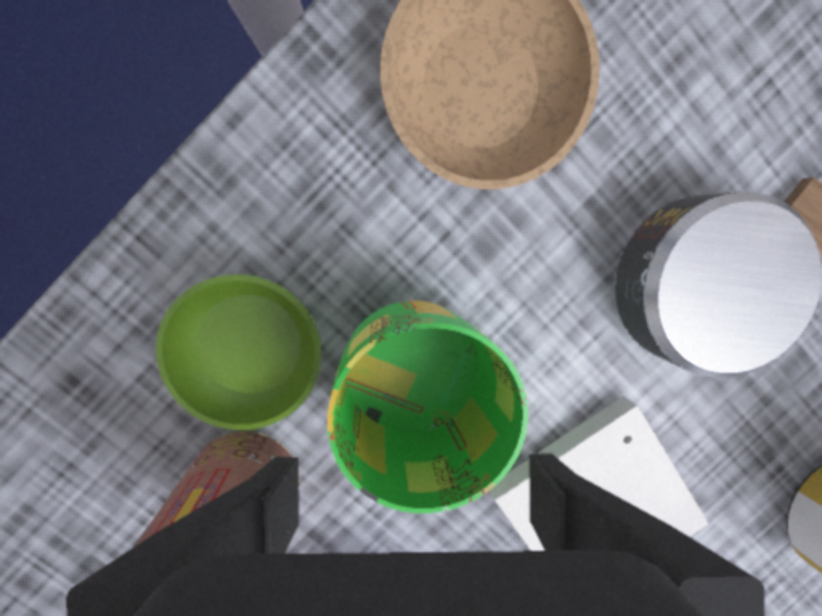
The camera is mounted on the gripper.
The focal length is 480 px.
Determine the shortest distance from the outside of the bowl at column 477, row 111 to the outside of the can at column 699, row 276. About 2.2 in.
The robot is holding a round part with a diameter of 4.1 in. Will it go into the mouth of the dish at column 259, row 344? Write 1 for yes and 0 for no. 0
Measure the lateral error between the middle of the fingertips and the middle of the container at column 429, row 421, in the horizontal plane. About 0.5 in.
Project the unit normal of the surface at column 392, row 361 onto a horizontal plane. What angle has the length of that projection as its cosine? About 90°.
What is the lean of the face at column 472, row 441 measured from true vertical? About 2°.
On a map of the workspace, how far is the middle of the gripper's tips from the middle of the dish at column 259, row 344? About 2.9 in.
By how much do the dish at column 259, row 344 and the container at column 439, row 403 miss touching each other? About 0.3 in.
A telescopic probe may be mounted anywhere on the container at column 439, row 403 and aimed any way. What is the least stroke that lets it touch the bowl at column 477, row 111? About 2.1 in.
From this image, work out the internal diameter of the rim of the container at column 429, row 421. About 2.8 in.
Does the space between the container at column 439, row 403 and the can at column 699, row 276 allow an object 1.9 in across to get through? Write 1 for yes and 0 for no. 1
